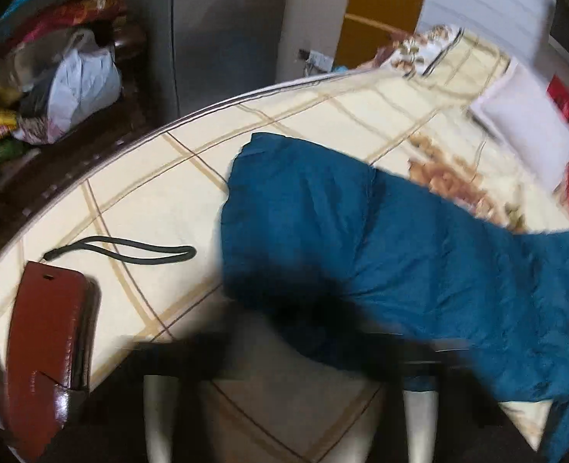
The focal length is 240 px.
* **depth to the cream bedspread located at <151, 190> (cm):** 15.7
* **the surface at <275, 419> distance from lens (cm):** 8.9
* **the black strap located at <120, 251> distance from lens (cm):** 12.5
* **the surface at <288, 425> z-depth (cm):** 8.7
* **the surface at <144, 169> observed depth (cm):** 16.9
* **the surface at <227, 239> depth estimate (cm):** 12.8
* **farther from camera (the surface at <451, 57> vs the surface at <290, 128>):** surface at <451, 57>
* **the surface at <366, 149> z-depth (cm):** 22.4
